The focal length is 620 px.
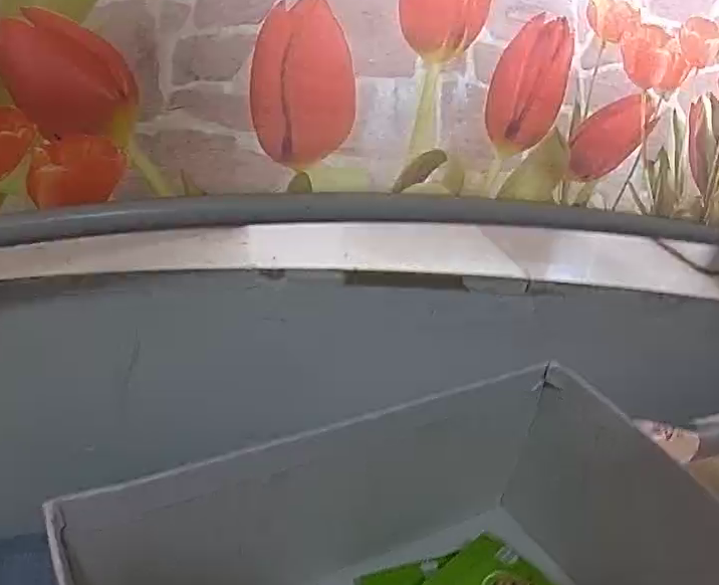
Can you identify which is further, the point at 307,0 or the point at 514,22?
the point at 514,22

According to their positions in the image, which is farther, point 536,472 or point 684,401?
point 684,401

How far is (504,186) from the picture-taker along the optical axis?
0.406 metres

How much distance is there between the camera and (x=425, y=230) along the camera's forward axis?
19.42 inches

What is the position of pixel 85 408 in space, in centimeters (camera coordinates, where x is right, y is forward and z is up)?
(-19.2, 39.8, -7.5)

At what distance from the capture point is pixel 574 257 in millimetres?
509

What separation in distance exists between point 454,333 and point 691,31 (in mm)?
297

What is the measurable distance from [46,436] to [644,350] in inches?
19.39

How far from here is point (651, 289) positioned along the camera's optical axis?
485mm

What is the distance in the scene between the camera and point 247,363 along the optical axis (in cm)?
41.8

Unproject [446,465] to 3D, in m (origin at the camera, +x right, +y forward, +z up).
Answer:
(0.049, 0.336, -0.096)

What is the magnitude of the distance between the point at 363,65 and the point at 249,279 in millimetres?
153

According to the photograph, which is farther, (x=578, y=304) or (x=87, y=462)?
(x=578, y=304)

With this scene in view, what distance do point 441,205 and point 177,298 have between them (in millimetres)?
178

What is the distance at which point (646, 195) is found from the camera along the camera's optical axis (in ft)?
1.477

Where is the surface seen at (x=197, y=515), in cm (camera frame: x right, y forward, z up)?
(-7.1, 25.0, -9.5)

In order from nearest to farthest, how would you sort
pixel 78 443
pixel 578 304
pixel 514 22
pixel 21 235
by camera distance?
pixel 21 235 < pixel 514 22 < pixel 78 443 < pixel 578 304

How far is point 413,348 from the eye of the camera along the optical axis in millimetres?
446

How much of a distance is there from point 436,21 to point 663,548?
320 mm

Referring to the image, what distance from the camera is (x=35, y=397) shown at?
0.385 metres

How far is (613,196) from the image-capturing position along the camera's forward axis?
440 millimetres

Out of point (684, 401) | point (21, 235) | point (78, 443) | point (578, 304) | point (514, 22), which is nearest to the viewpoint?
point (21, 235)

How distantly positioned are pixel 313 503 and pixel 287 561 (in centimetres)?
4.1
